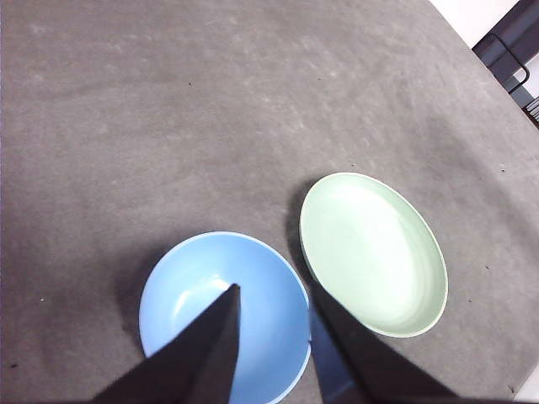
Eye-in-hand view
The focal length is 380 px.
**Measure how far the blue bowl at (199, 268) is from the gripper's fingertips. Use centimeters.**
21.9 cm

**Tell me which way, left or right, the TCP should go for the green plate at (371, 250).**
right

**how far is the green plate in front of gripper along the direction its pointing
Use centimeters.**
29.8 cm

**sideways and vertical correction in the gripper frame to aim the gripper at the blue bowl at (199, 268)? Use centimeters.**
left by 6.7 cm / down by 9.8 cm

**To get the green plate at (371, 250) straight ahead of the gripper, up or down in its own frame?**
down

